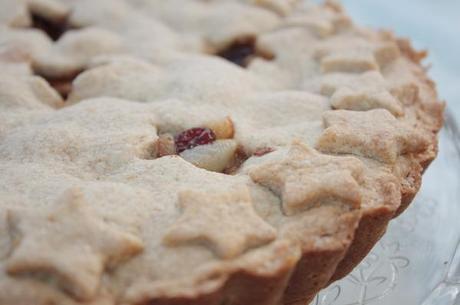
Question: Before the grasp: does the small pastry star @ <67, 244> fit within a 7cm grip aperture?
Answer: yes

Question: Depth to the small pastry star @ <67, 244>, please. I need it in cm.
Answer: 26.9cm

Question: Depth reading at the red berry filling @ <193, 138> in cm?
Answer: 32.6cm

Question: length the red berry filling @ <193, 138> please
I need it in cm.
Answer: 1.2cm

